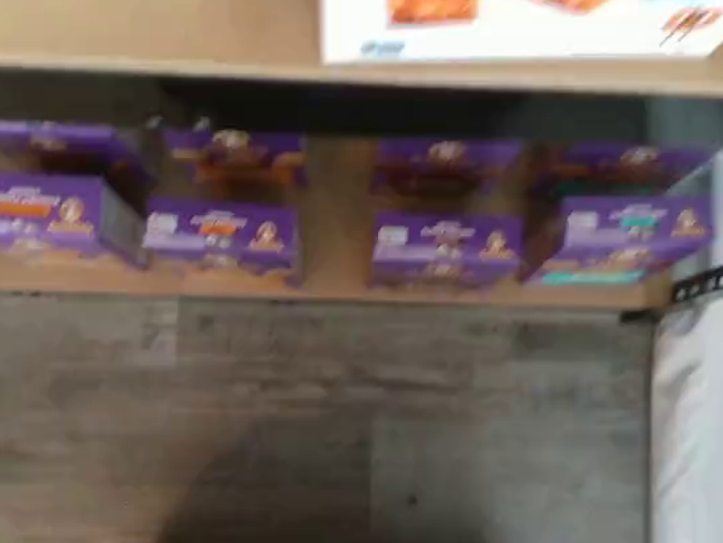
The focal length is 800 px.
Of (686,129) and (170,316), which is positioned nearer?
(686,129)

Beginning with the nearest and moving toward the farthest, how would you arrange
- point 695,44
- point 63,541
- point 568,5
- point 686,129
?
point 568,5
point 695,44
point 686,129
point 63,541

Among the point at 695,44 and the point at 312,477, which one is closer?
the point at 695,44

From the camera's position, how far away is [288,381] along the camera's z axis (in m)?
1.004

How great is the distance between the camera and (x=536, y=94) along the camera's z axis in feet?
1.028

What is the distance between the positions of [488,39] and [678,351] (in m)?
0.781

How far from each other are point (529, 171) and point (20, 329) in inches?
26.00

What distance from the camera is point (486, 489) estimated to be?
0.987m

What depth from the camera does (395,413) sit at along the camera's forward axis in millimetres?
1000

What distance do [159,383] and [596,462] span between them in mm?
555

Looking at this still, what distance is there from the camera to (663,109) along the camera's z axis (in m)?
0.324

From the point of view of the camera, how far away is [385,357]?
3.322 ft

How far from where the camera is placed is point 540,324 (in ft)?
3.361

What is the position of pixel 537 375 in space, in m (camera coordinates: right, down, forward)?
(0.224, 0.131, 1.013)

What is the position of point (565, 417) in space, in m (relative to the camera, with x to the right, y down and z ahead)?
(0.257, 0.183, 1.004)

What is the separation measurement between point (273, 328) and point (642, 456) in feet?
1.603

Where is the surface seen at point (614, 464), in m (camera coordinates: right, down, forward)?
(0.316, 0.240, 0.996)

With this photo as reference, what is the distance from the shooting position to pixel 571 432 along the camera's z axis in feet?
3.286

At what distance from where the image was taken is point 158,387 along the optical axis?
99.8 centimetres

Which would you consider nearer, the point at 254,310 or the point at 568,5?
the point at 568,5

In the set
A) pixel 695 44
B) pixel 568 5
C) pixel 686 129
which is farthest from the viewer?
pixel 686 129

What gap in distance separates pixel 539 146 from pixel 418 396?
337 mm

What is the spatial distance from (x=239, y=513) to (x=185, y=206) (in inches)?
16.65
